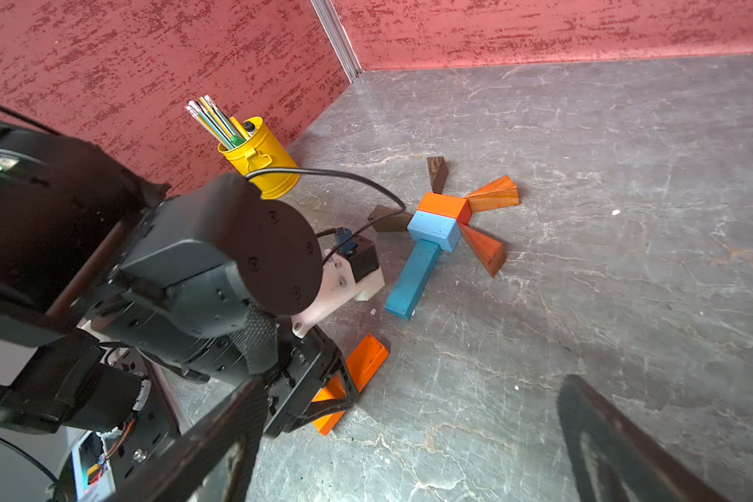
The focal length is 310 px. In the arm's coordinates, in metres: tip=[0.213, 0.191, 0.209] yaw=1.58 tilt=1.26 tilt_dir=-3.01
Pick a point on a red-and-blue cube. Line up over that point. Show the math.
Red-and-blue cube: pixel (441, 222)
Spot straight below the gripper: (502, 482)
Error right in the picture ≈ -0.020 m
Error up in the picture ≈ 0.228 m
Picture right, in the arm's axes = (cos(yaw), sin(yaw)) = (cos(1.58), sin(1.58)) = (-0.009, 1.000)
Picture up, in the arm's axes = (-sin(yaw), cos(yaw)) = (-1.000, -0.009)
Move = error right * picture right + error up * picture up = -0.020 * (-0.009, 1.000) + 0.228 * (-1.000, -0.009) = (-0.228, -0.022) m
Target = tip + move = (0.213, 0.191) + (-0.228, -0.022) = (-0.015, 0.169) m
Length of the move = sqrt((-0.228)^2 + (-0.022)^2) = 0.229 m
Lined up before the move (within 0.02 m)? 0.229 >= 0.02, so no
